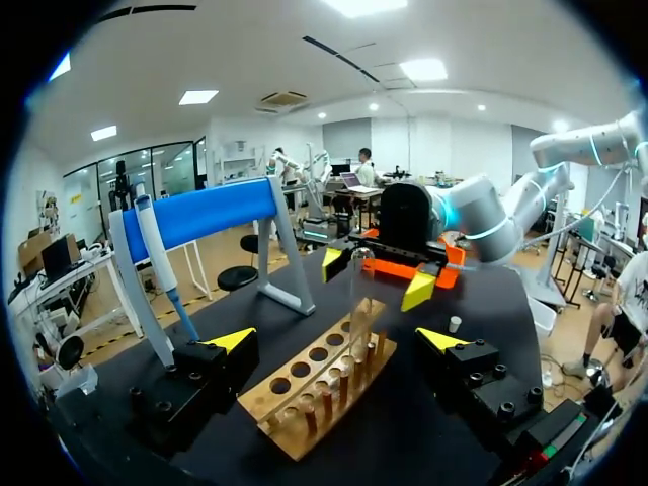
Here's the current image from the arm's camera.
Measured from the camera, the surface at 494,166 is 360 cm away.
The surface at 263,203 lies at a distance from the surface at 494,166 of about 533 cm.
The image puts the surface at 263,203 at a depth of 35 cm.
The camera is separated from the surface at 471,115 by 336 cm.
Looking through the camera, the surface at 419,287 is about 18 cm away.
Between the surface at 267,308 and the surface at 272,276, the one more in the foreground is the surface at 267,308.
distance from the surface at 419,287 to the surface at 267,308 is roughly 36 cm
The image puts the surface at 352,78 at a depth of 260 cm.
